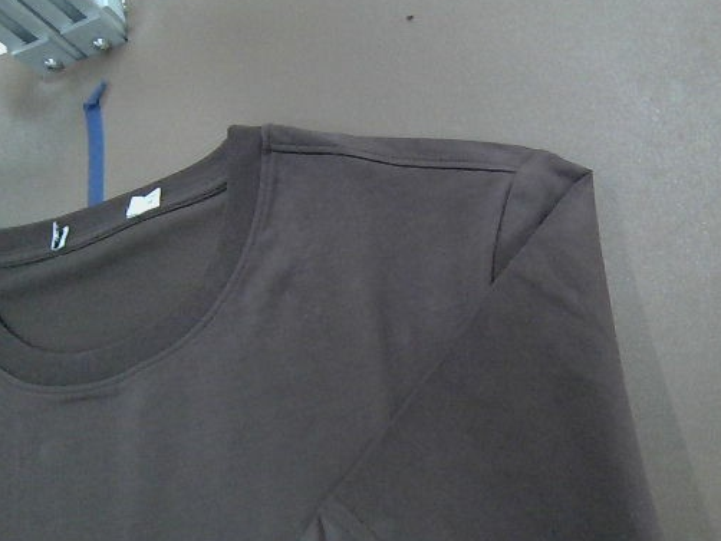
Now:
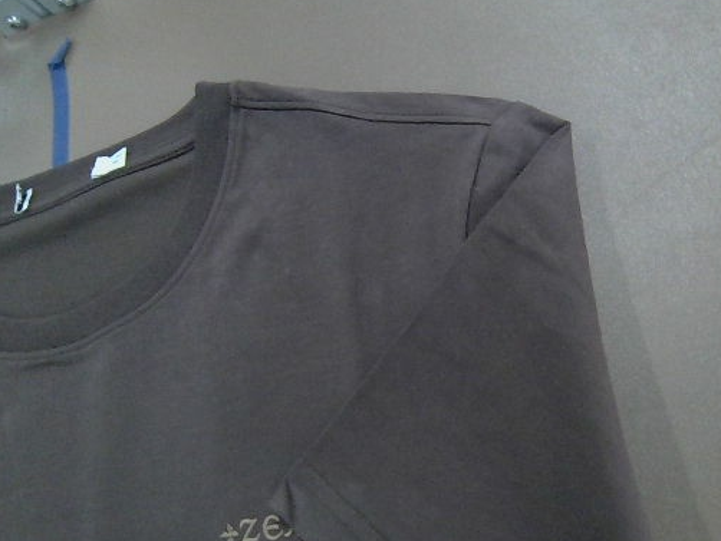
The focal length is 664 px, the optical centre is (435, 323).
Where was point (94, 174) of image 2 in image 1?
[129, 213]
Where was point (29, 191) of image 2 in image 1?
[65, 229]
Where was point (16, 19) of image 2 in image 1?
[53, 61]
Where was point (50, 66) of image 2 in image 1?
[86, 107]
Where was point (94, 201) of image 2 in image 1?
[129, 239]
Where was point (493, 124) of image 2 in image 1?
[517, 171]
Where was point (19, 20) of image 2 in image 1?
[55, 62]
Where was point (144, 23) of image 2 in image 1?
[176, 66]
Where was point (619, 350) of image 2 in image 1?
[641, 393]
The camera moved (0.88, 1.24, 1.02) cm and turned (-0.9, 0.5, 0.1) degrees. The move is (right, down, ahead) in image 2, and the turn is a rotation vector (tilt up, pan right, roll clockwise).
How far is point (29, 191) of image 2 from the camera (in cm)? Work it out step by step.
In image 1: (65, 229)
Lens distortion: small
With the camera's turn undone = (65, 229) rotated by (0.9, -0.5, -0.1) degrees = (56, 219)
Shift in y = 219 - 191 = 28 px
Pixels from centre = 219 - 323 = -104 px
Depth = (focal length × move down - pixels from centre × move ahead) / shift = (664 × 1.24 - (-104) × 1.02) / 28 = (823.36 - (-106.08)) / 28 = 929.44 / 28 = 33.2 cm
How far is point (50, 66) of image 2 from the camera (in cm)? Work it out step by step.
In image 1: (86, 107)
Lens distortion: small
With the camera's turn undone = (86, 107) rotated by (0.9, -0.5, -0.1) degrees = (76, 95)
Shift in y = 95 - 66 = 29 px
Pixels from centre = 95 - 323 = -228 px
Depth = (focal length × move down - pixels from centre × move ahead) / shift = (664 × 1.24 - (-228) × 1.02) / 29 = (823.36 - (-232.56)) / 29 = 1055.92 / 29 = 36.4 cm
